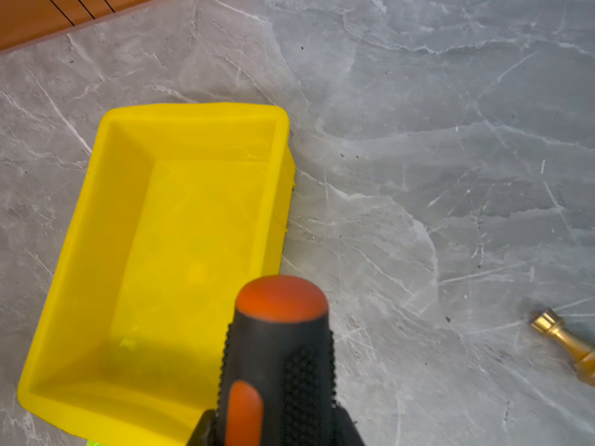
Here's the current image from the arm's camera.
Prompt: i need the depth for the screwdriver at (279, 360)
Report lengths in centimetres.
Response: 7.0 centimetres

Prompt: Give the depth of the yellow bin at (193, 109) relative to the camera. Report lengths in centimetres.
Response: 27.5 centimetres

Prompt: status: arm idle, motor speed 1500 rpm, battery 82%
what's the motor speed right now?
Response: 1500 rpm

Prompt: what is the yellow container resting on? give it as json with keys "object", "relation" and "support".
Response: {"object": "yellow container", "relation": "on", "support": "grey surface"}

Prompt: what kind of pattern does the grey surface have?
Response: it has a marble-like pattern with thin white veins.

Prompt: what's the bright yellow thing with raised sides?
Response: an open plastic bin

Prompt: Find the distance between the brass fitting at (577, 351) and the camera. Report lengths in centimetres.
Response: 22.2 centimetres

